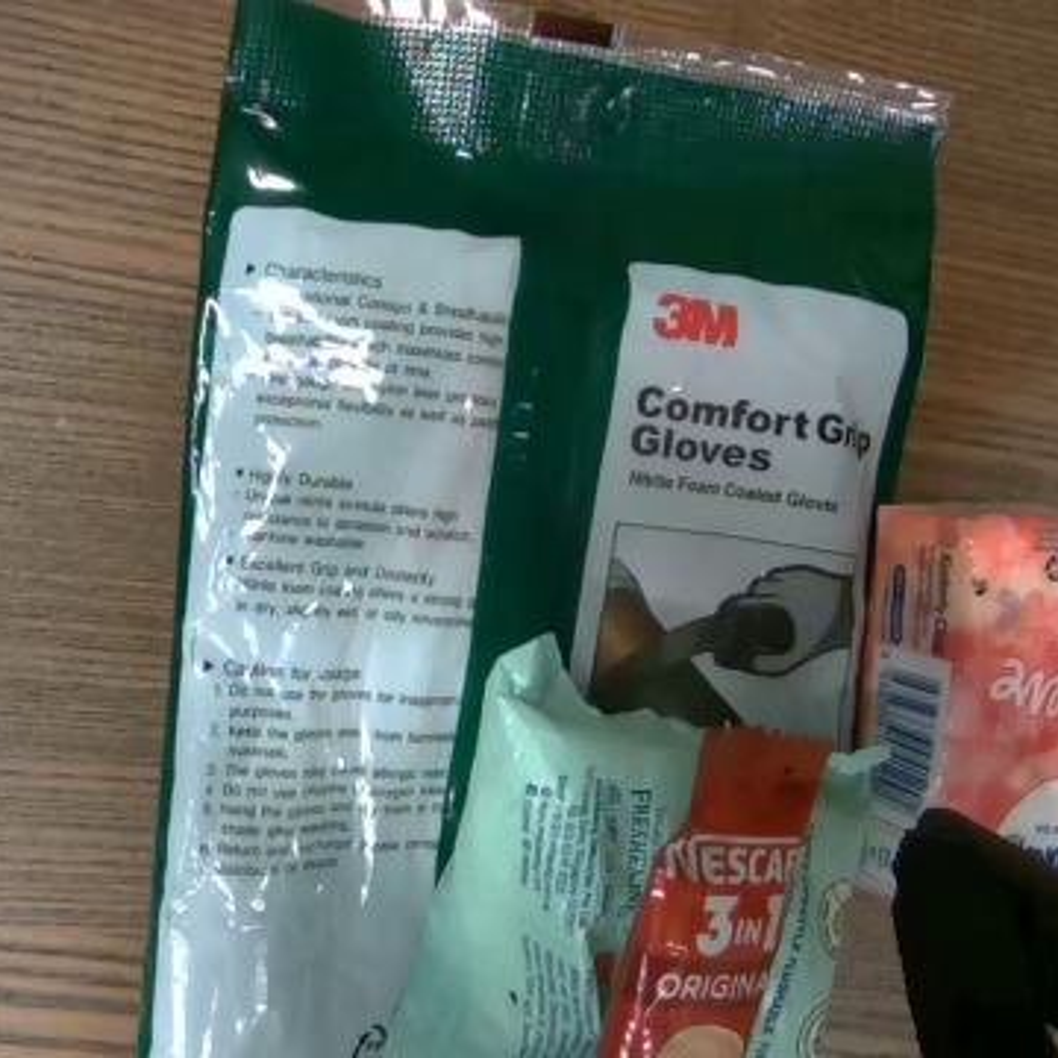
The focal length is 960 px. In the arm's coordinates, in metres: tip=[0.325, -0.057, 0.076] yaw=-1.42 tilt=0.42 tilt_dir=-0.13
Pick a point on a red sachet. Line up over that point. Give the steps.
Red sachet: at (706, 936)
Going straight down, the gripper lands at: (353, 703)
Offset right in the image: about 0.046 m
Offset up in the image: about -0.024 m
Image right, in the arm's axes = (cos(yaw), sin(yaw)) = (cos(-1.42), sin(-1.42)) = (0.150, -0.989)
Image up, in the arm's axes = (-sin(yaw), cos(yaw)) = (0.989, 0.150)
Move = offset right * image right + offset up * image up = 0.046 * (0.150, -0.989) + (-0.024) * (0.989, 0.150) = (-0.017, -0.049) m
Target = tip + move = (0.325, -0.057) + (-0.017, -0.049) = (0.308, -0.106) m
Length of the move = sqrt((-0.017)^2 + (-0.049)^2) = 0.052 m
Lined up already (within 0.02 m)? 0.052 >= 0.02, so no
